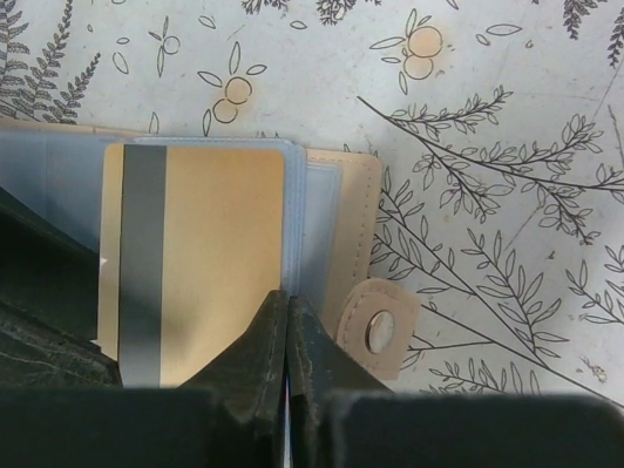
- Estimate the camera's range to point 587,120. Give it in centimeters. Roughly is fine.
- around 14 cm
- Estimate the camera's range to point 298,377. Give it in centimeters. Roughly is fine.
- around 9 cm
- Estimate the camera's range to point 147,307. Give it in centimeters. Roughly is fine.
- around 15 cm
